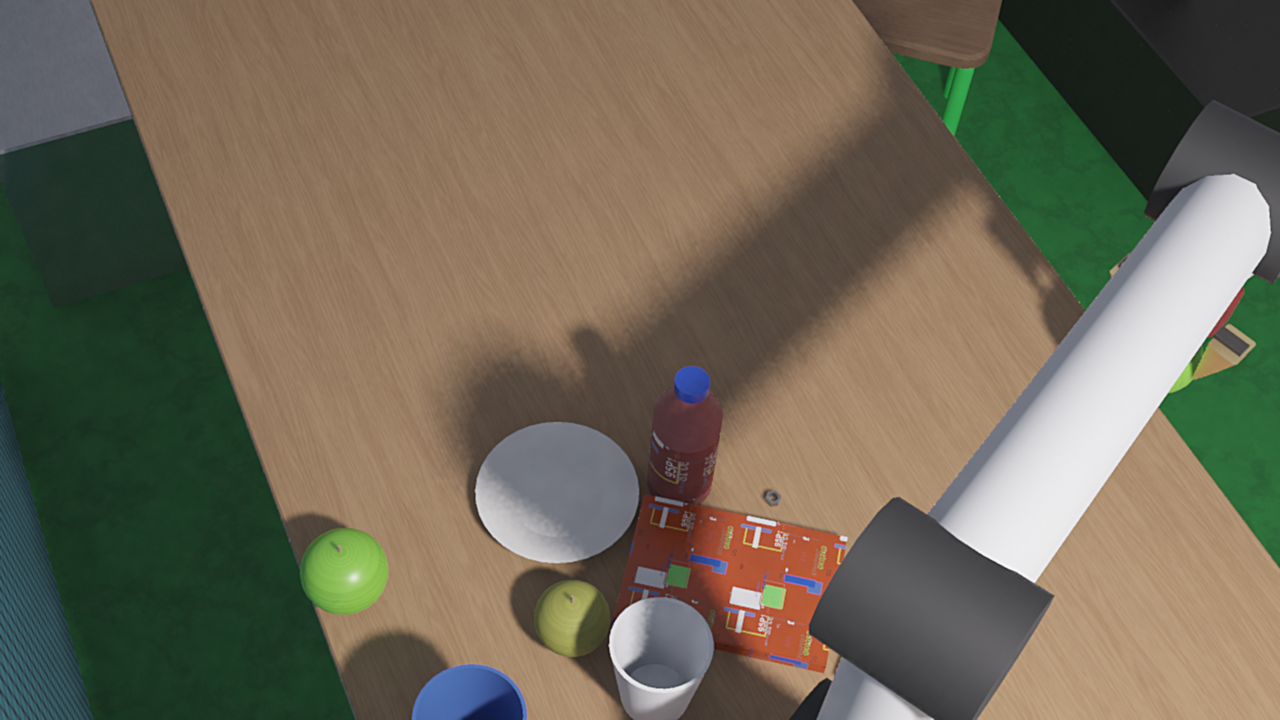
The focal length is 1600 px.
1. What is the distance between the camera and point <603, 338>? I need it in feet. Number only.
5.2
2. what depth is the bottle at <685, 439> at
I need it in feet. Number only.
4.5
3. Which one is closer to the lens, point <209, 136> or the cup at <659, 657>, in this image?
cup at <659, 657>
